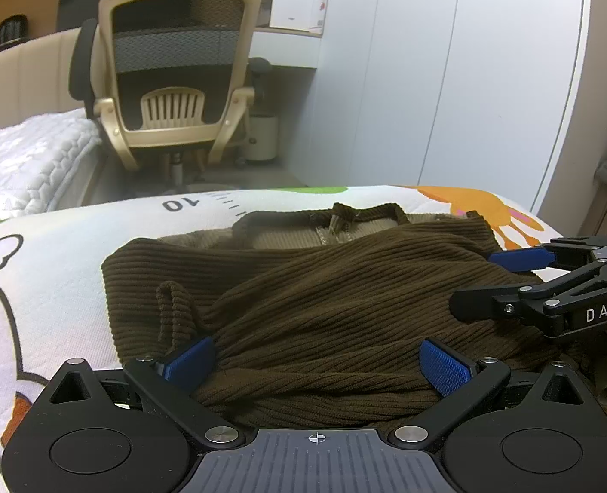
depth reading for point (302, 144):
65 inches.
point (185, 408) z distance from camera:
3 inches.
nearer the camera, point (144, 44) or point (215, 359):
Point (215, 359).
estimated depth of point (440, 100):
32 inches.
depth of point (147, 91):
32 inches.
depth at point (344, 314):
6 inches.
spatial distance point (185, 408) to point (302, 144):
66 inches.
